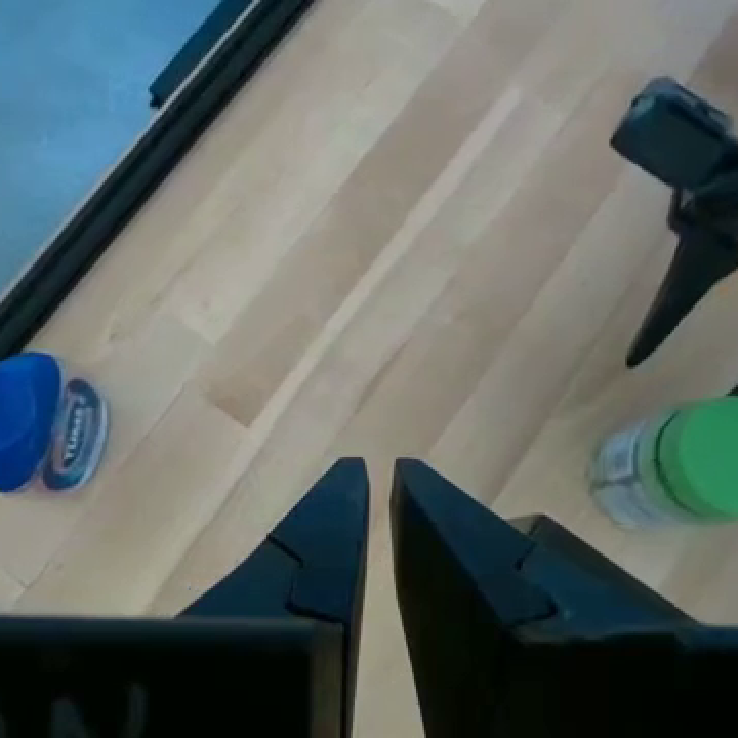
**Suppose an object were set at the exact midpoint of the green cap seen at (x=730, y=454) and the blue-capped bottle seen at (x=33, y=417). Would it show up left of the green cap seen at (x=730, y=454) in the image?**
yes

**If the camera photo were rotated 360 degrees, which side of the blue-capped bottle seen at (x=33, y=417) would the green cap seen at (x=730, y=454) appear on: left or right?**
right

